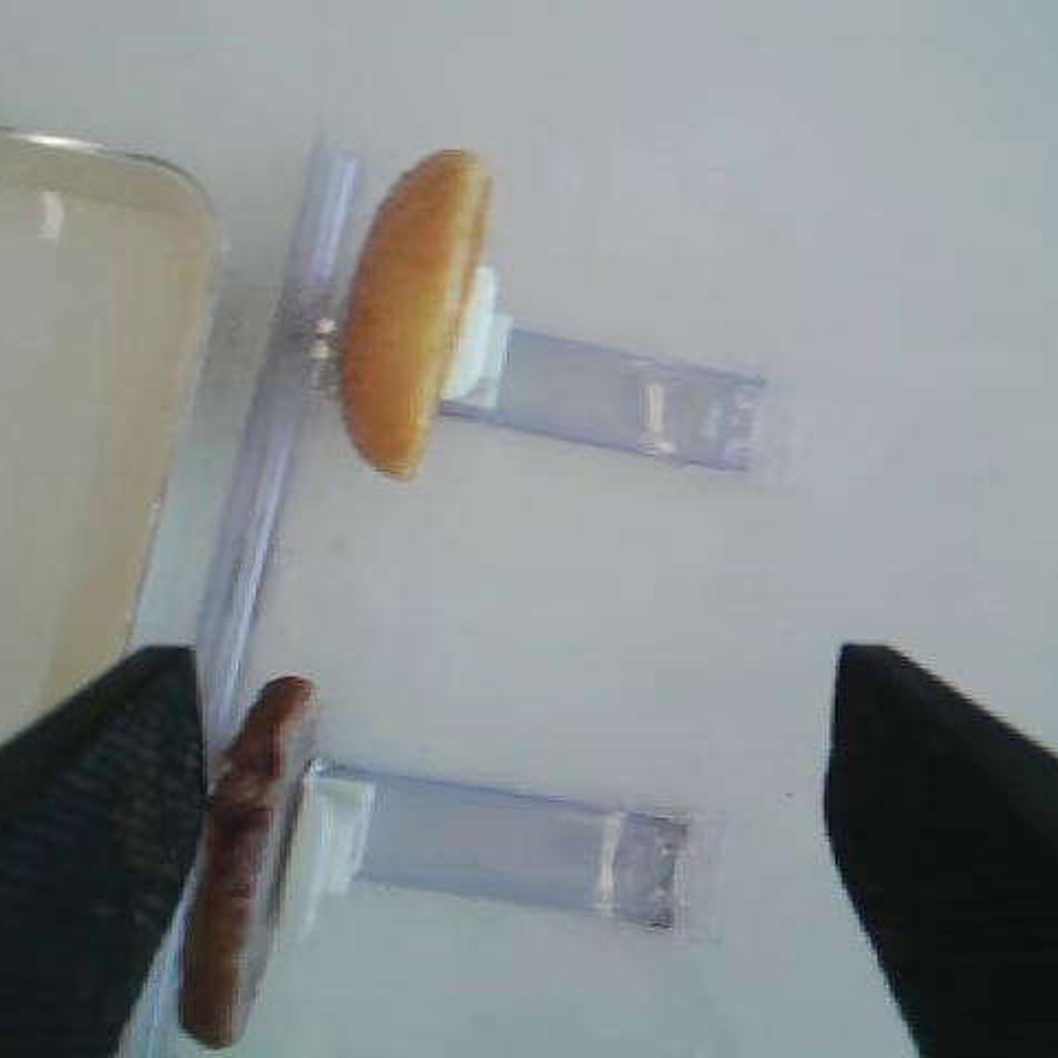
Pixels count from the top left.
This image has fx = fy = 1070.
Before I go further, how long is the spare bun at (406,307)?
86 mm.
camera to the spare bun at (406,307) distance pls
263 mm.
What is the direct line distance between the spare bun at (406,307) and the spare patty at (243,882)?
141 mm.
